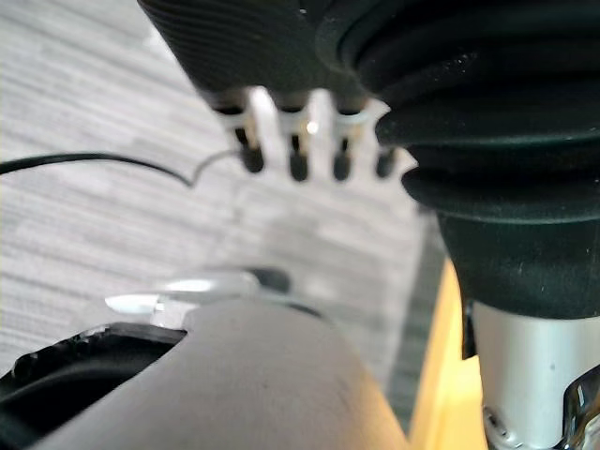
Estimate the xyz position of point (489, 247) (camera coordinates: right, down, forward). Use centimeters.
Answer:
(4.4, 0.3, 6.7)

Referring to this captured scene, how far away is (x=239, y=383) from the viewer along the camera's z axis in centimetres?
9.4

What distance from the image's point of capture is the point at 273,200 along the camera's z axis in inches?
23.88

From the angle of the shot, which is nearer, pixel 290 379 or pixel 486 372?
pixel 486 372

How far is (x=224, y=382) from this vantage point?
0.306 feet

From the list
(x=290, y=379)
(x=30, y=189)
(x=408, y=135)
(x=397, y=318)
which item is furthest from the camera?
(x=397, y=318)

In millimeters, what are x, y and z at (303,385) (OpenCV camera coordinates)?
(-2, 57, 105)

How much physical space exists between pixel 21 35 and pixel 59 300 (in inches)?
19.66

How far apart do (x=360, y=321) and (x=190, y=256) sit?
387 mm

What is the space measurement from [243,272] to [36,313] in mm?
350

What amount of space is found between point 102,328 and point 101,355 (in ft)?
0.055

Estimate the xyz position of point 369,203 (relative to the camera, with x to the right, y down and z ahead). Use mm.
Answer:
(148, -68, 668)

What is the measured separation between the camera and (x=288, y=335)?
139mm

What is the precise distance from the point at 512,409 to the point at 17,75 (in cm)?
80.1

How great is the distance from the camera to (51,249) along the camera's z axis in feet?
1.615

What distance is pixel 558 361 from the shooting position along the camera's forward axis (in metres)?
0.067

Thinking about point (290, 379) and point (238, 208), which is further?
point (238, 208)

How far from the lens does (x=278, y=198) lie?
610 millimetres

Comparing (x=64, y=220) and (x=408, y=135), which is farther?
(x=64, y=220)

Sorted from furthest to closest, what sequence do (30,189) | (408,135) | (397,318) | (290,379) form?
(397,318)
(30,189)
(290,379)
(408,135)

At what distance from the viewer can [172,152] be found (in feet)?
1.846

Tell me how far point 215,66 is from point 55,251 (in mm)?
583

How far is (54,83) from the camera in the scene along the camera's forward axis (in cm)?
52.0
